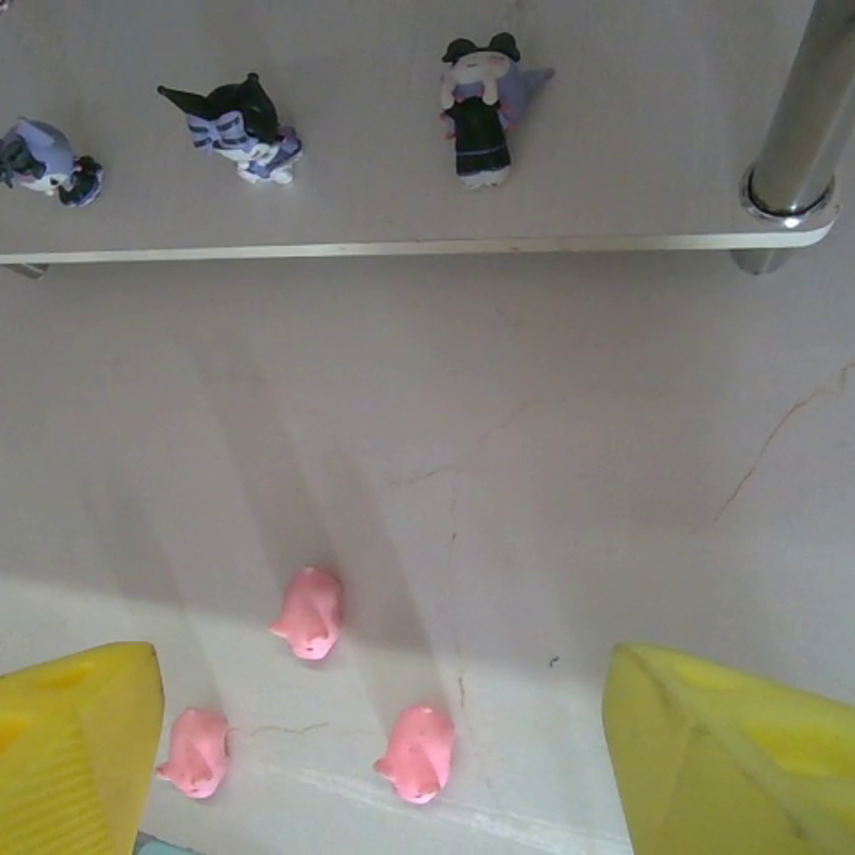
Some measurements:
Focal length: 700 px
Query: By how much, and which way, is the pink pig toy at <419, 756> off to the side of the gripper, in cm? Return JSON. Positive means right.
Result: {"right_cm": 1.8}
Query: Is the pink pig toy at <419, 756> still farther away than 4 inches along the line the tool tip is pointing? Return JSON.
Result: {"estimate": true}
